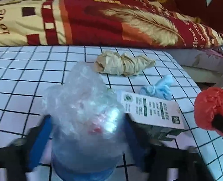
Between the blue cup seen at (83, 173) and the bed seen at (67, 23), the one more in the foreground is the blue cup.
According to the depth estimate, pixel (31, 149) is 62 millimetres from the camera.
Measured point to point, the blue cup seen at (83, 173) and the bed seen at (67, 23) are 380 millimetres apart.
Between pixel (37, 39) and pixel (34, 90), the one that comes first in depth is pixel (34, 90).
